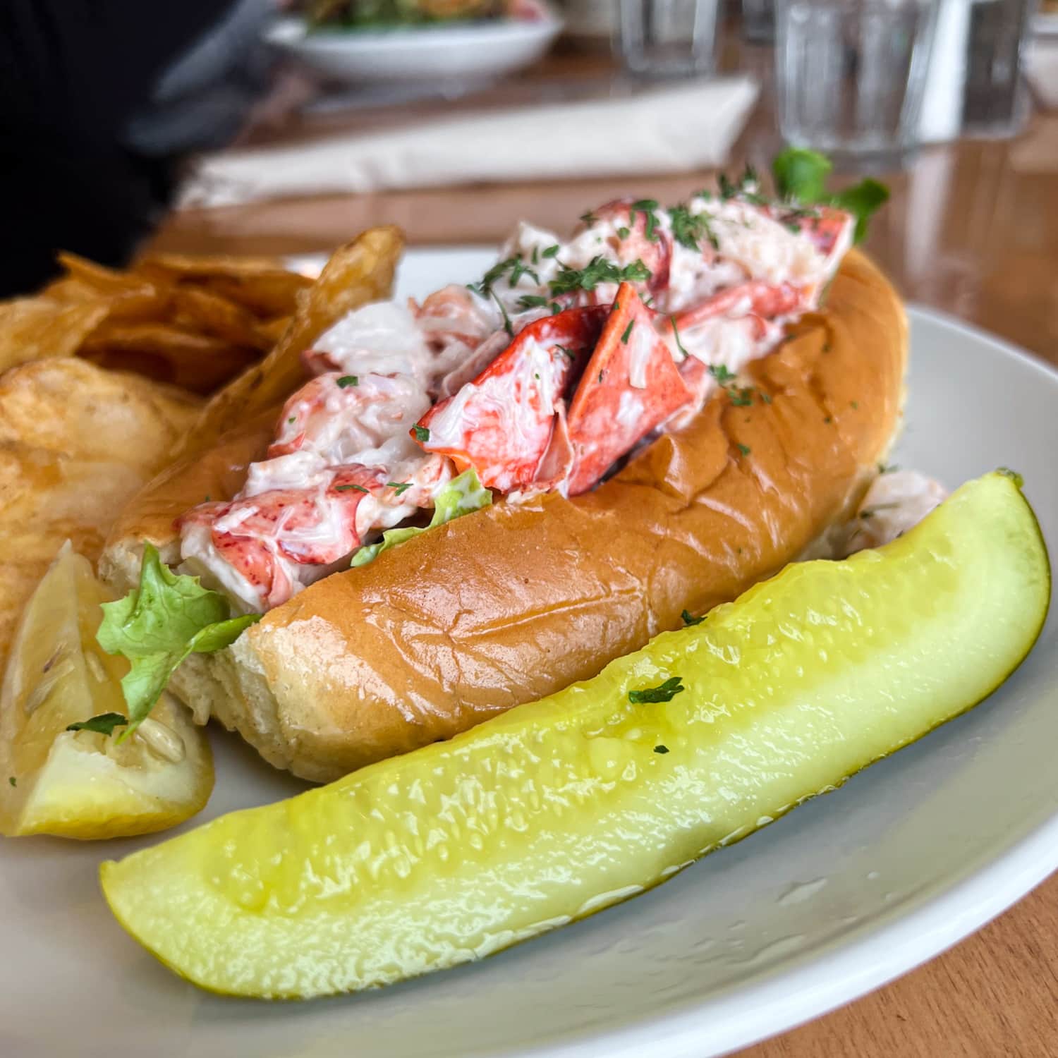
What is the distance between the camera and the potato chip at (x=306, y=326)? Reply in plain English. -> It's 27.0 cm away.
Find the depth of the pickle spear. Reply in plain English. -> Roughly 21.1 cm.
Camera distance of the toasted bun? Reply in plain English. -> That's 24.6 cm.
